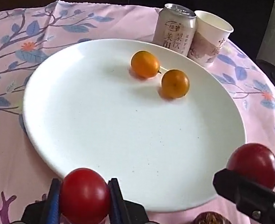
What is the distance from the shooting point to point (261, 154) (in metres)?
0.12

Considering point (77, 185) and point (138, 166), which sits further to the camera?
point (138, 166)

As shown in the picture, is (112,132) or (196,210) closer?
(196,210)

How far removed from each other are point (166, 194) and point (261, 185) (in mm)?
104

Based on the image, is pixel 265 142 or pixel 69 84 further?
pixel 265 142

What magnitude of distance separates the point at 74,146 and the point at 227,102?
0.20 meters

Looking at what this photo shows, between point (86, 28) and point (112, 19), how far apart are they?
0.08 m

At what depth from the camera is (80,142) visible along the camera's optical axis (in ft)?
0.71

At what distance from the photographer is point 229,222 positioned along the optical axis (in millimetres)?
176

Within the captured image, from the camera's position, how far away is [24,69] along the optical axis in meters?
0.29

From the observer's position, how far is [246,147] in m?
0.13

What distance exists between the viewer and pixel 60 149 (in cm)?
19.6

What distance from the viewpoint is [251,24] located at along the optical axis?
1.20 meters

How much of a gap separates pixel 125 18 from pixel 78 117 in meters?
0.31

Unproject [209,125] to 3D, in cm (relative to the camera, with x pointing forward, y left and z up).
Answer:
(27.5, -9.3, -1.5)

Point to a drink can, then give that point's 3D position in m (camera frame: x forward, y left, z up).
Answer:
(175,30), at (0.330, -0.062, 0.124)

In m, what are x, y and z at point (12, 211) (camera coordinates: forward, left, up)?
(0.154, 0.102, -0.084)

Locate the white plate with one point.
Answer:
(87, 124)

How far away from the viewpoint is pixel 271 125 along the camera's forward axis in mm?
309

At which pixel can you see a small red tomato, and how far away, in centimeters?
(85, 196), 9.8 centimeters
